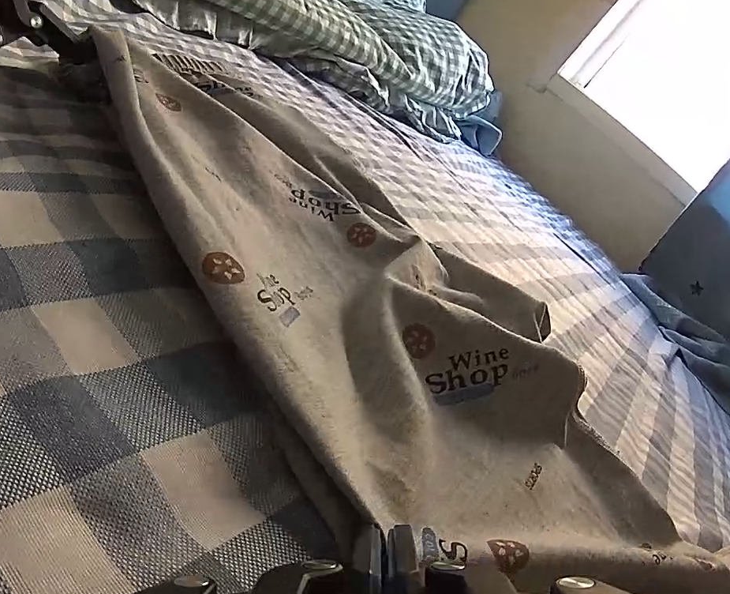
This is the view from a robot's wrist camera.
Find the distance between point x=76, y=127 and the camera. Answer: 280 millimeters
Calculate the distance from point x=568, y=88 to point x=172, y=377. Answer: 1443 millimeters
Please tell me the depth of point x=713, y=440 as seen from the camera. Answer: 631 millimeters
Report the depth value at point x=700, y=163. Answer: 1274 millimeters
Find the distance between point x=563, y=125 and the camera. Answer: 1394 millimeters
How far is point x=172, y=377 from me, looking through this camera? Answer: 179 millimeters
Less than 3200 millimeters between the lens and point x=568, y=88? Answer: yes
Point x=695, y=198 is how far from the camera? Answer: 1190 millimeters
